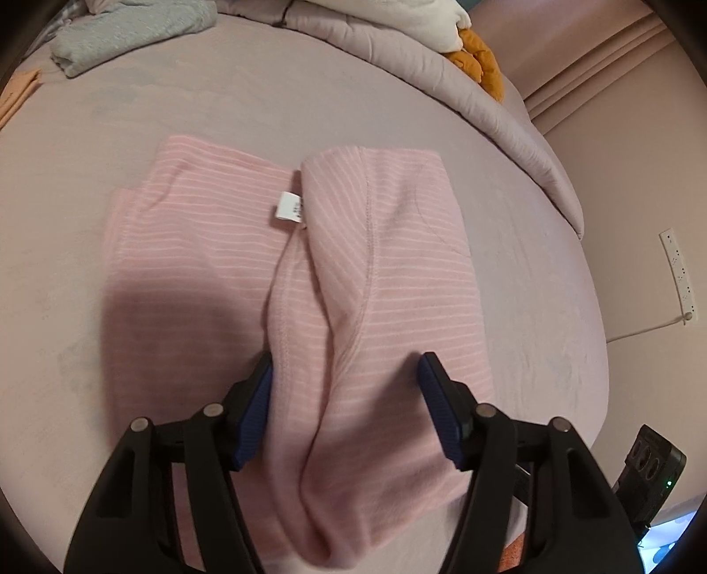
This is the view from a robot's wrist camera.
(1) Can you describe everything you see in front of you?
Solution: A pink striped garment with a small white tag lies partly folded on a pale bed, between my two gripper jaws. Behind it are rolled-up bedding, a folded grey-green cloth, and something white and something orange at the far edge. A power strip is fixed to the wall on the right.
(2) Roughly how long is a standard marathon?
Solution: About 42.2 kilometres
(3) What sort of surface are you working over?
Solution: A bed with a pale sheet
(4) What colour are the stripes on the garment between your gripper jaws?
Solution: White or very pale pink
(5) How far from the point at pixel column 460, row 79 is the pink striped garment at pixel column 354, row 265?
Solution: about 52.2cm
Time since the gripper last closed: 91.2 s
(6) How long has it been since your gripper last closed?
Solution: 91.2 s
